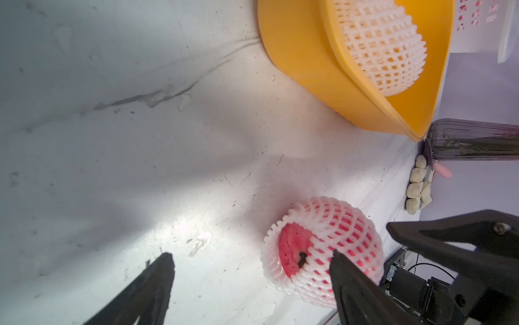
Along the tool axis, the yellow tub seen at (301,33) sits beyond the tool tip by 58 mm.
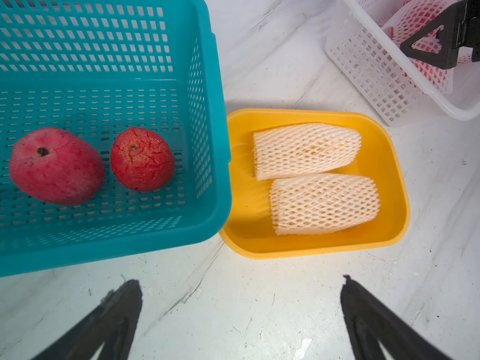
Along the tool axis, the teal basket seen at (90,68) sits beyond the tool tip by 247 mm.
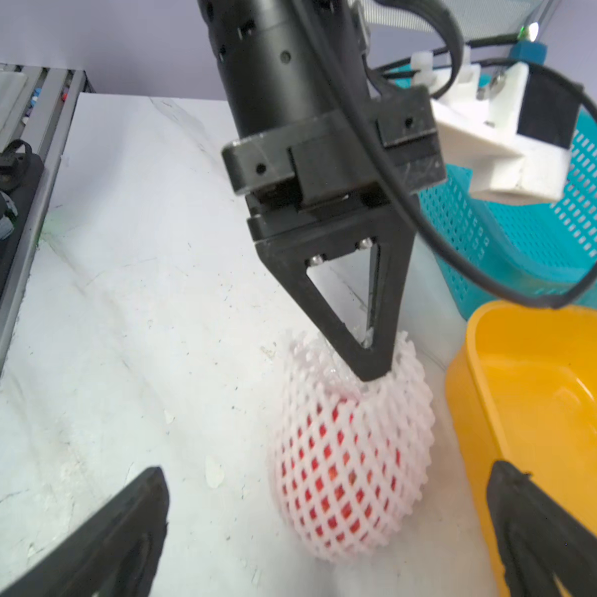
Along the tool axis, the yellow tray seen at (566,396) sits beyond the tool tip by 157 mm.
